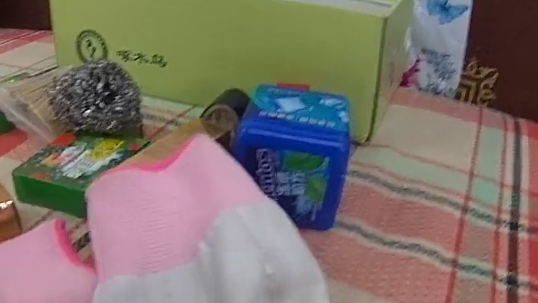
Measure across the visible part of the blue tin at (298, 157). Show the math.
True size ~ 5.4 cm
Edge pixels: (234, 146), (347, 166)
Size in pixels = sqrt((347 - 234)**2 + (166 - 146)**2) = 115 px
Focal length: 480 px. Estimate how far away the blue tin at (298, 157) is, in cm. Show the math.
Depth = focal length * true size / size in pixels = 480 * 5.4 / 115 = 22.5 cm
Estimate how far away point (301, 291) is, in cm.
14.5
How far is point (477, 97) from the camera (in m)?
0.381
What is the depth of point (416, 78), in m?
0.404
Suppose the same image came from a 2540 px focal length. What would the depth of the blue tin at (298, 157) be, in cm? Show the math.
Depth = focal length * true size / size in pixels = 2540 * 5.4 / 115 = 119.3 cm
